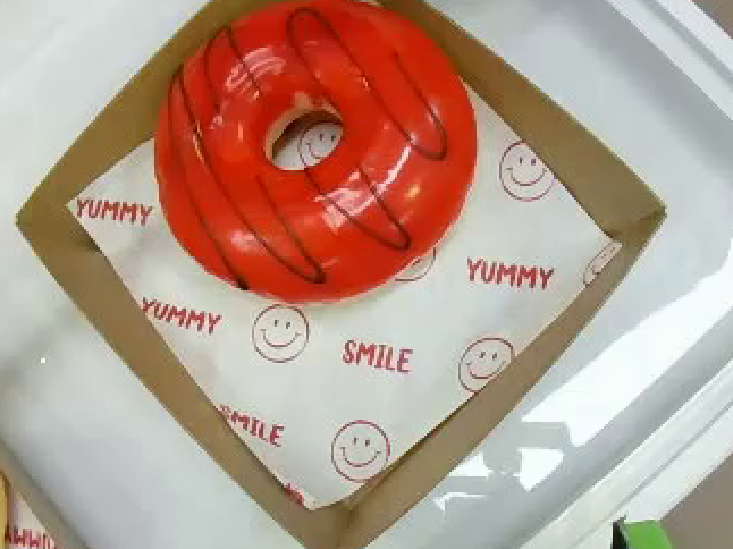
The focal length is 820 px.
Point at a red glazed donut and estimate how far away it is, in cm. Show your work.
Location: (325, 230)
Opposite edges: (185, 245), (441, 53)
Size in the image = √((441 − 185)² + (245 − 53)²) = 320 px
True size ≈ 8.9 cm
Depth = focal length × true size ÷ size in the image = 820 × 8.9 ÷ 320 = 22.8 cm
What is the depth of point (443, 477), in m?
0.229
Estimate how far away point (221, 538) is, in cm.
24.2
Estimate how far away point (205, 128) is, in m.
0.221
